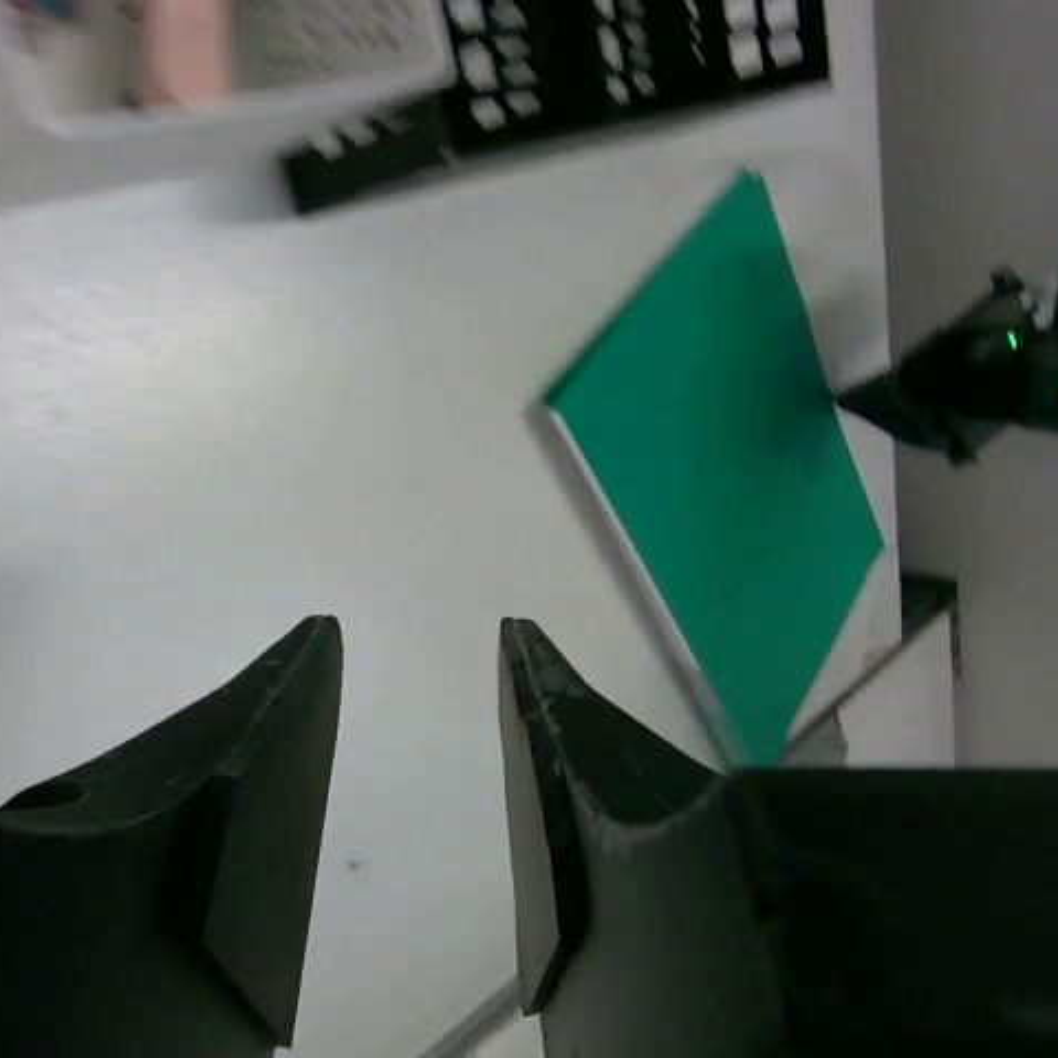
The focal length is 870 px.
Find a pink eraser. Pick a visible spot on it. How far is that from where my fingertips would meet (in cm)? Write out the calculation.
Where the fingertips would meet: pixel (414, 635), depth ≈ 14.9 cm
Pink eraser: pixel (195, 42), depth ≈ 25.6 cm
Forward = object depth − fingertip depth = 25.6 − 14.9 = 10.7 cm
Right of the fingertips ≈ -7.0 cm
Down from the fingertips ≈ -16.6 cm
Total distance = √(forward² + right² + down²) = √(10.7² + (-7.0)² + (-16.6)²) = 21.0 cm
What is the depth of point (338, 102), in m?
0.227
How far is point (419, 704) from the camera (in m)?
0.390
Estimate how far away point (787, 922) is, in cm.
3.2
